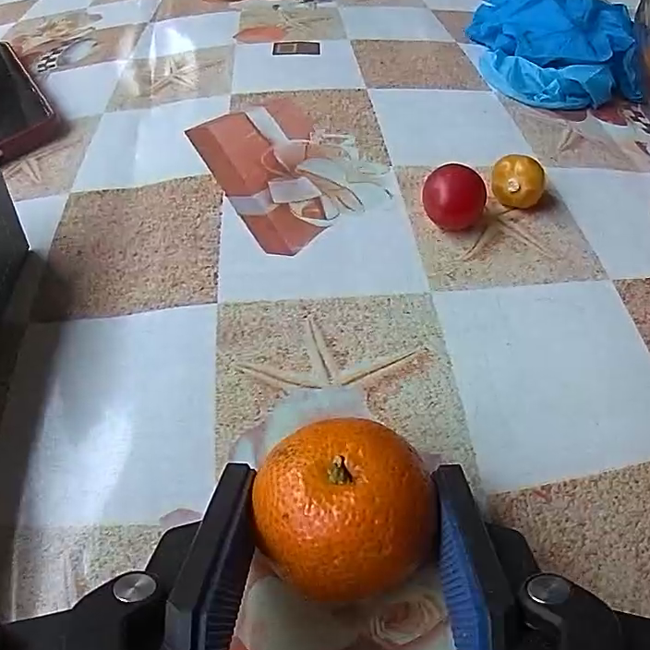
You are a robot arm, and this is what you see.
Query: Suppose someone stood far beyond both objects, looking straight back toward the camera. Which would be nearer to them, the tangerine @ (342, 493) or the red tomato @ (455, 193)?
Result: The red tomato
Query: If a function returns true when its first argument is farther from the camera, does `check(the red tomato @ (455, 193), the tangerine @ (342, 493))` return true?
Result: Yes
Query: Seen from the camera, does reaching the tangerine @ (342, 493) from its left put the hand between the red tomato @ (455, 193) and the tangerine @ (342, 493)?
Result: No
